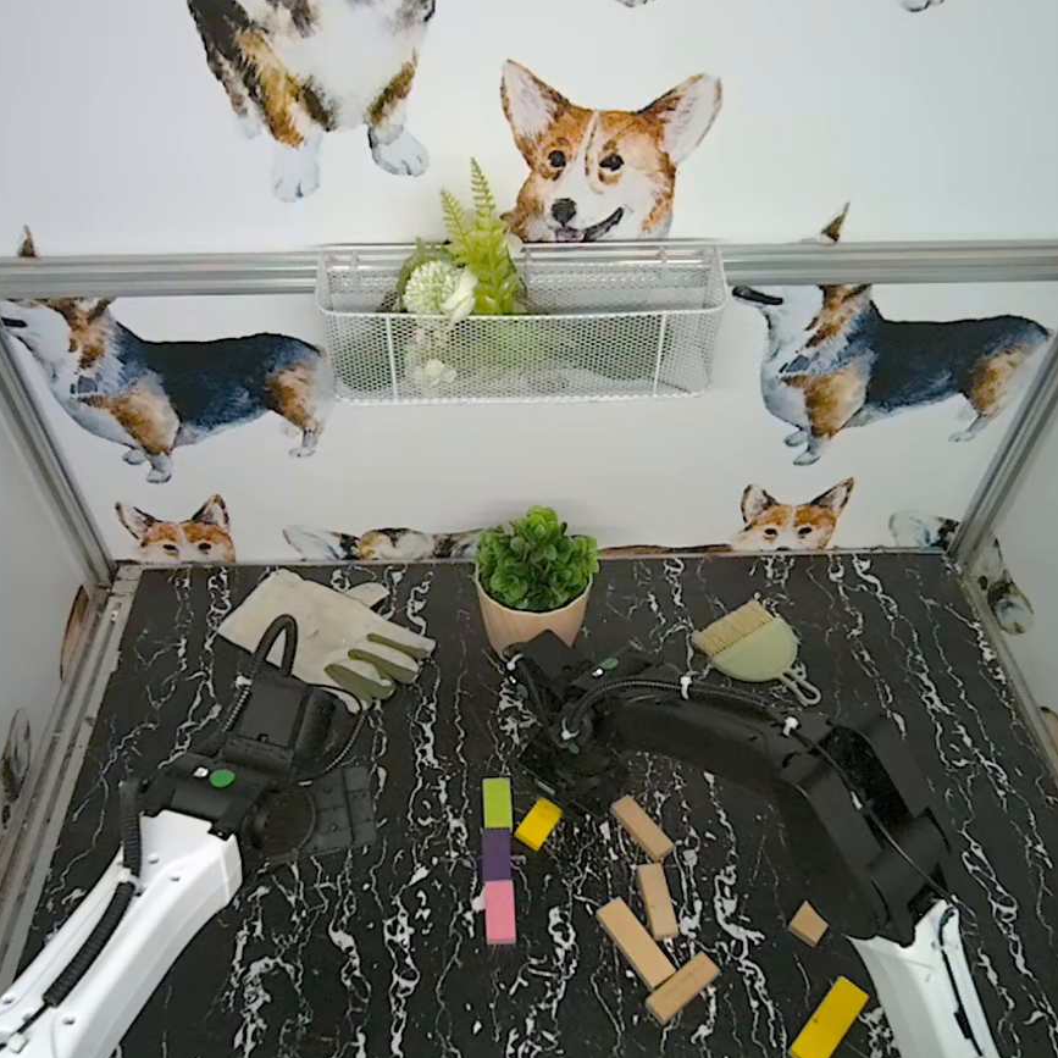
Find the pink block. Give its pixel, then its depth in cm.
(499, 903), 92.1 cm
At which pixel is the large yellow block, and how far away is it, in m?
(840, 1007), 0.857 m
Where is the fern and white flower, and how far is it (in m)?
(470, 270), 0.834 m
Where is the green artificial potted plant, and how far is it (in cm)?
(537, 561), 102.8 cm
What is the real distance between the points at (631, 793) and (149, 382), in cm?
72.5
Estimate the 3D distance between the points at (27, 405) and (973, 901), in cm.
116.6
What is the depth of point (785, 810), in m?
0.57
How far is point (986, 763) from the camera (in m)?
1.04
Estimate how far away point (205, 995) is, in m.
0.87
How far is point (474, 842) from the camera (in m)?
0.97
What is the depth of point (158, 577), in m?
1.24
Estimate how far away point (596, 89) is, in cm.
84.4
